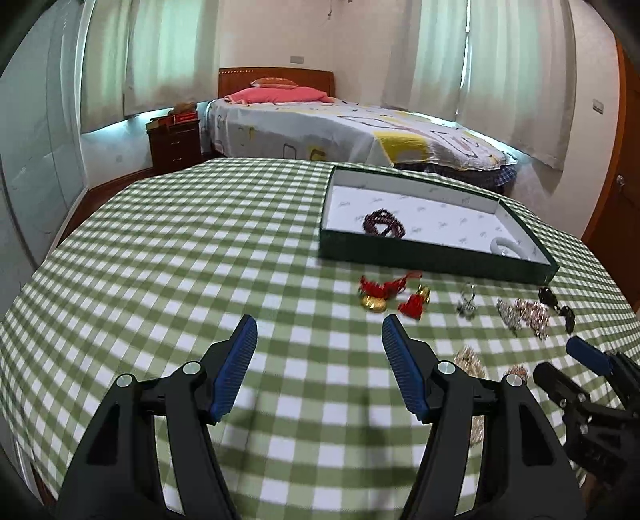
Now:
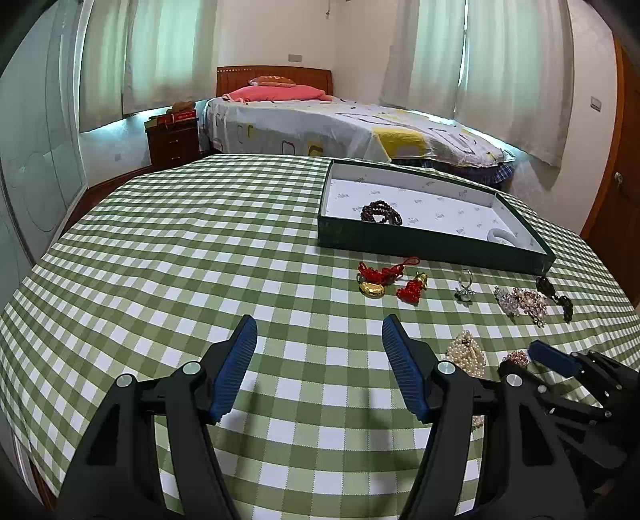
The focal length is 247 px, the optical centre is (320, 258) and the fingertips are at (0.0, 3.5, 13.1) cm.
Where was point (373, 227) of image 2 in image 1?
[375, 239]
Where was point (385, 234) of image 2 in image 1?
[388, 246]
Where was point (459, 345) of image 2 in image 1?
[460, 362]
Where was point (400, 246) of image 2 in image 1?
[403, 258]
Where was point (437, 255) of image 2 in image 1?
[440, 267]
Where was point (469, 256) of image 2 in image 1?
[472, 267]
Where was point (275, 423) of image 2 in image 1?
[276, 438]
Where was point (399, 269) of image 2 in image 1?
[401, 282]
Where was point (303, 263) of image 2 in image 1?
[304, 276]
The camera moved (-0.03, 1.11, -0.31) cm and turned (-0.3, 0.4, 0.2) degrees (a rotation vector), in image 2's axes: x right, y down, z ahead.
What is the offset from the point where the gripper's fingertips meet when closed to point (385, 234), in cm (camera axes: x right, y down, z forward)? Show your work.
In image 1: (388, 246)
Lens distortion: too large to triangulate
Estimated depth ≈ 23.7 cm
Right of the camera ≈ 6.4 cm
Down from the camera ≈ -2.4 cm
Offset = (right, down, depth) − fingertips = (6.4, -2.4, 23.7) − (0.0, 3.5, 13.1) = (6.4, -5.9, 10.6) cm
Between the fingers? no
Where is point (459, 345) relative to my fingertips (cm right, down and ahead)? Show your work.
In image 1: (460, 362)
Lens distortion: too large to triangulate
Estimated depth ≈ 15.4 cm
Right of the camera ≈ 10.3 cm
Down from the camera ≈ 6.5 cm
Offset = (right, down, depth) − fingertips = (10.3, 6.5, 15.4) − (0.0, 3.5, 13.1) = (10.3, 3.0, 2.3) cm
Between the fingers? no
